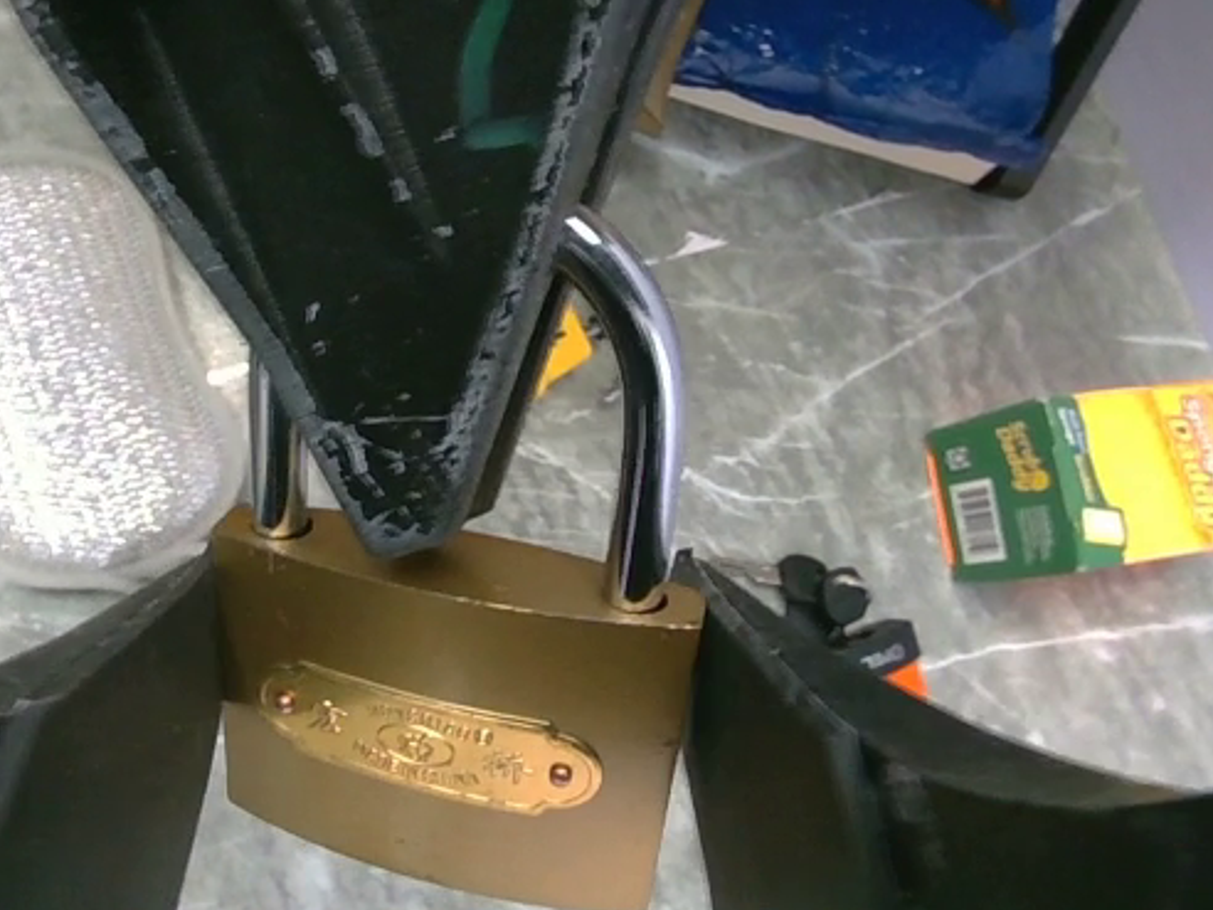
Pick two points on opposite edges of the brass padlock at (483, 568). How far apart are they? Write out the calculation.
Actual size ≈ 6.2 cm
Opposite edges: (219, 582), (670, 559)
Size in pixels = √((670 - 219)² + (582 - 559)²) = 452 px
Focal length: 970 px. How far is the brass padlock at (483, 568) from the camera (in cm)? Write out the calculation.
Depth = focal length × actual size / size in pixels = 970 × 6.2 / 452 = 13.3 cm
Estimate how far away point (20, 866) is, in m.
0.08
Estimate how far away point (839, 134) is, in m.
0.41
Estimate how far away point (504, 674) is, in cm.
12.5
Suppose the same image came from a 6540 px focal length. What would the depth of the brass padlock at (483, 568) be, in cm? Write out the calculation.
Depth = focal length × actual size / size in pixels = 6540 × 6.2 / 452 = 89.7 cm
